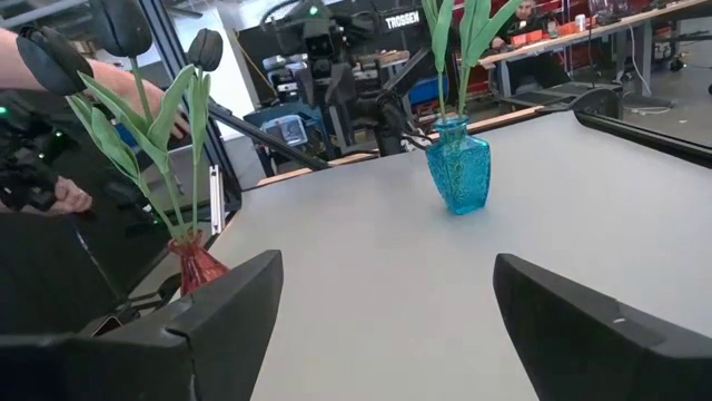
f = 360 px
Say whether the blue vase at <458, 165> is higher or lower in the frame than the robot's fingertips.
higher
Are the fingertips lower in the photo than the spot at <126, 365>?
no
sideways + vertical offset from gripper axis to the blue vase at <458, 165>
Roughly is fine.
12 cm right / 6 cm down
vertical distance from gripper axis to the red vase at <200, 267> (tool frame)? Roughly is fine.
17 cm down
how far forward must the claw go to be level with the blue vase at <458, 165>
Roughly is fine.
36 cm
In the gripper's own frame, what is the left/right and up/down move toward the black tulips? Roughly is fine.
18 cm left / 8 cm up
